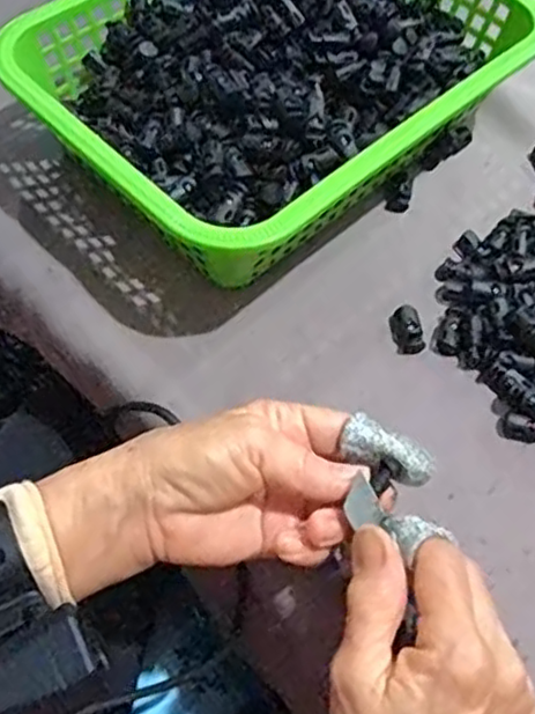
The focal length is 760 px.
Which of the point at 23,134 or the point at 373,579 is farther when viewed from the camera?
the point at 23,134

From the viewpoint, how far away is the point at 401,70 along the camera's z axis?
444 millimetres

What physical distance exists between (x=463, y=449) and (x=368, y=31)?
26.0 centimetres

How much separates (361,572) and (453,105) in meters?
0.262

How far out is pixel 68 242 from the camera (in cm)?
44.8

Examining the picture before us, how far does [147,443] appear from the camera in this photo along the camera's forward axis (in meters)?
0.330

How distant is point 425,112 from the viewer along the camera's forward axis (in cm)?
41.2

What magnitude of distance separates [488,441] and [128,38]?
315 millimetres

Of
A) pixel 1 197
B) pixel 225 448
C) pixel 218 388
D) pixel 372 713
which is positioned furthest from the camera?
pixel 1 197

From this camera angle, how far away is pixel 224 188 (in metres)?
0.392

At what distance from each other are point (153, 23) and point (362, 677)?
0.372 m

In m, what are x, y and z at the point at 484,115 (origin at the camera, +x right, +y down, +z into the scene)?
(0.152, -0.169, 0.525)

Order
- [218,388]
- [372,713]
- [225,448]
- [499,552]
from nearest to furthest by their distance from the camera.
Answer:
[372,713] < [225,448] < [499,552] < [218,388]

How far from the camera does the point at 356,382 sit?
417mm

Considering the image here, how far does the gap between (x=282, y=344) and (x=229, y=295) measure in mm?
42

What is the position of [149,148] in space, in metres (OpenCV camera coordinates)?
(-0.066, -0.116, 0.420)

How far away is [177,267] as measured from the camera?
17.30 inches

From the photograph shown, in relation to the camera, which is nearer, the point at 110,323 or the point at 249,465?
the point at 249,465

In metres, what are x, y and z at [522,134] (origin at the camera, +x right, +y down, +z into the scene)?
(0.177, -0.154, 0.520)

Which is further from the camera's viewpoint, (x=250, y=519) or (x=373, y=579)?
(x=250, y=519)

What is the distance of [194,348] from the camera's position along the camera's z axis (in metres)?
0.416

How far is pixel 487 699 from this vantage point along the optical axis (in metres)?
0.284

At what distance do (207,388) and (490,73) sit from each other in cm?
24.5
